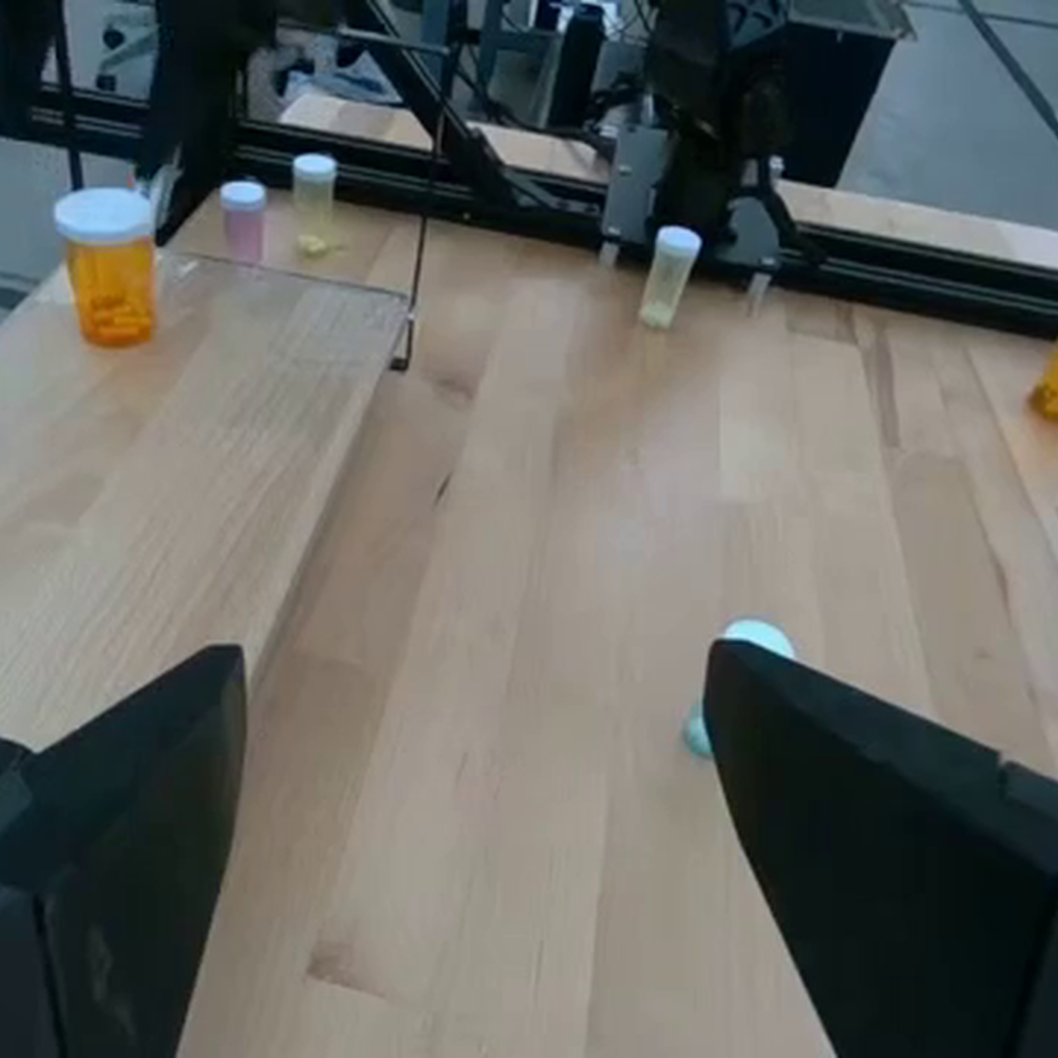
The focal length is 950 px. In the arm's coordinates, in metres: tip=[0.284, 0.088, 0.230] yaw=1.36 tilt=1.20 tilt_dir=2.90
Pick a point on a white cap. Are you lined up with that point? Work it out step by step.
White cap: pixel (104, 216)
Spot straight below the gripper: below the picture
Offset right in the picture ~ -0.147 m
Offset up in the picture ~ 0.361 m
Picture right, in the arm's axes = (cos(yaw), sin(yaw)) = (cos(1.36), sin(1.36)) = (0.209, 0.978)
Picture up, in the arm's axes = (-sin(yaw), cos(yaw)) = (-0.978, 0.209)
Move = offset right * picture right + offset up * picture up = -0.147 * (0.209, 0.978) + 0.361 * (-0.978, 0.209) = (-0.384, -0.068) m
Target = tip + move = (0.284, 0.088) + (-0.384, -0.068) = (-0.100, 0.020) m
Length of the move = sqrt((-0.384)**2 + (-0.068)**2) = 0.390 m
Lined up (within 0.02 m)? 0.390 >= 0.02, so no
